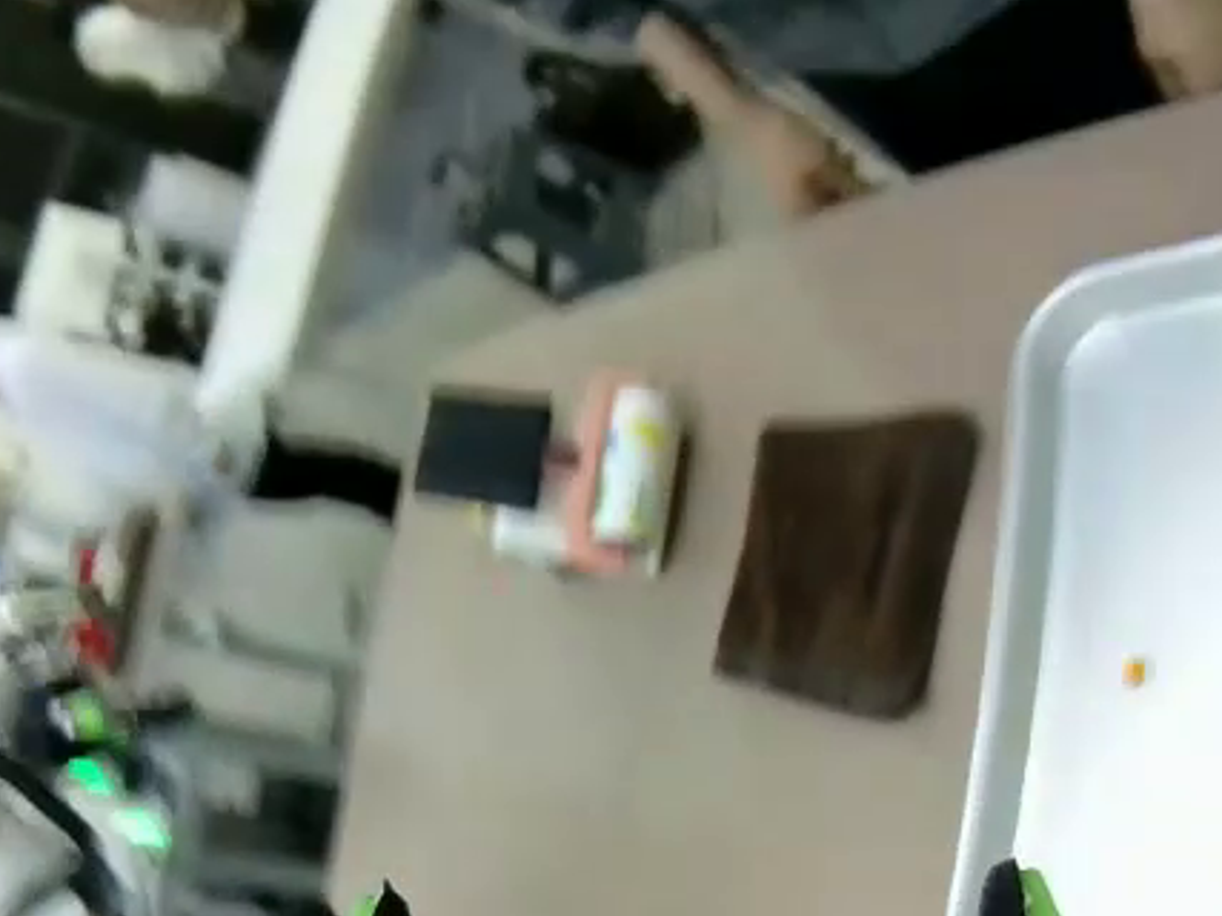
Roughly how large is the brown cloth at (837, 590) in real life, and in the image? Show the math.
Real span ≈ 15.9 cm
Opposite edges: (814, 699), (874, 422)
Span in pixels = sqrt((874 - 814)^2 + (699 - 422)^2) = 283 px
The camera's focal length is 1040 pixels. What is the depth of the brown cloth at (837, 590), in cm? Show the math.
Distance from the camera = focal length * real span / span in pixels = 1040 * 15.9 / 283 = 58.4 cm
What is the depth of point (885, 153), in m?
0.744
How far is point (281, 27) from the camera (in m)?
4.292
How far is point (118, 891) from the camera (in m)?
2.174
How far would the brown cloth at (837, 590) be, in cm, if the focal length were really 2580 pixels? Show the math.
Distance from the camera = focal length * real span / span in pixels = 2580 * 15.9 / 283 = 145.0 cm
